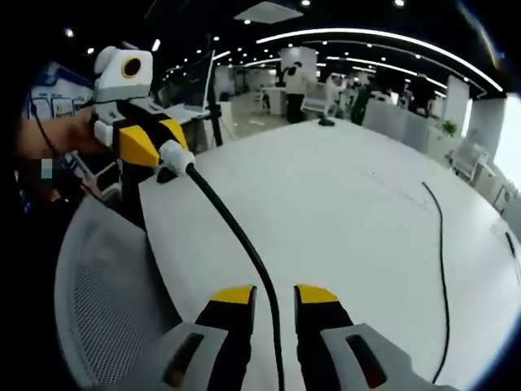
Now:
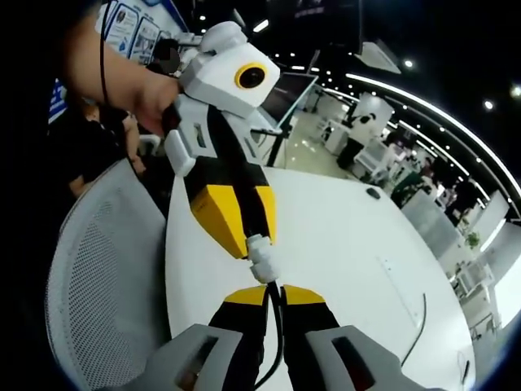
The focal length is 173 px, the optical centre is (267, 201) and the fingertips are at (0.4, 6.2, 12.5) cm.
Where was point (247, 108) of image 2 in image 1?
[141, 88]
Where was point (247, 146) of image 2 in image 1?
[151, 108]
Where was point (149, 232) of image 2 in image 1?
[134, 245]
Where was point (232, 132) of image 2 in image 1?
[136, 106]
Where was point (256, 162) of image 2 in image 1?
[158, 112]
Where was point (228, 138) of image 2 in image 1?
[134, 109]
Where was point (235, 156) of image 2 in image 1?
[141, 117]
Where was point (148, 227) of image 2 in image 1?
[131, 241]
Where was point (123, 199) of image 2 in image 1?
[99, 225]
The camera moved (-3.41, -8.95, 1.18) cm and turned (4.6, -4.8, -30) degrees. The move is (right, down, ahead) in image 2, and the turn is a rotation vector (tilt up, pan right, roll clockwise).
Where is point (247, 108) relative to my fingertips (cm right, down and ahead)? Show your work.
Same point in image 1: (141, 88)
Lens distortion: too large to triangulate
Depth by eye ≈ 14.8 cm
Right of the camera ≈ -2.0 cm
Down from the camera ≈ -9.0 cm
Offset = (right, down, depth) - fingertips = (-2.0, -9.0, 14.8) - (0.4, 6.2, 12.5) = (-2.4, -15.2, 2.3) cm
If I closed now, would that point be between the fingertips? no
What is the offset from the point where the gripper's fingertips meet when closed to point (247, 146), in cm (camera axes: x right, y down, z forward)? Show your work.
Same point in image 1: (151, 108)
Lens distortion: too large to triangulate
Depth by eye ≈ 14.3 cm
Right of the camera ≈ -1.8 cm
Down from the camera ≈ -4.8 cm
Offset = (right, down, depth) - fingertips = (-1.8, -4.8, 14.3) - (0.4, 6.2, 12.5) = (-2.2, -11.0, 1.8) cm
If I closed now, would that point be between the fingertips? no
